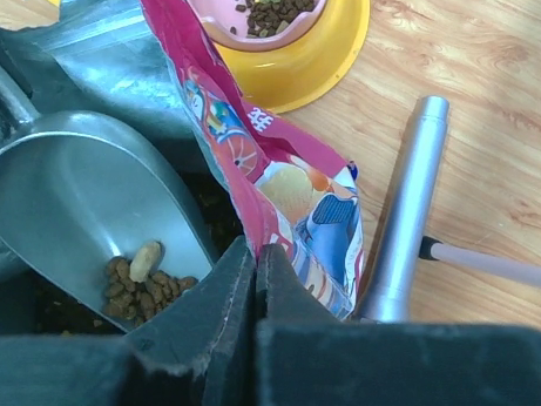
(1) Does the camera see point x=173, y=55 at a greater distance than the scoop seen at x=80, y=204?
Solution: No
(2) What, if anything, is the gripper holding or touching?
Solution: The gripper is grasping the edge of a colourful, crumpled plastic package with a pink border.
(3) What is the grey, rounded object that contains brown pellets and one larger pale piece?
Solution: It appears to be a scoop.
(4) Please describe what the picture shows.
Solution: A dark gripper holds a colourful plastic package above a wood-grain surface, surrounded by a grey scoop containing brown pellets, a yellow and pink bowl with similar pellets, and a silvery tube with a pale handle attached.
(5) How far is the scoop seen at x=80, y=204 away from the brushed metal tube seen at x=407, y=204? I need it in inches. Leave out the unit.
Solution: 10.9
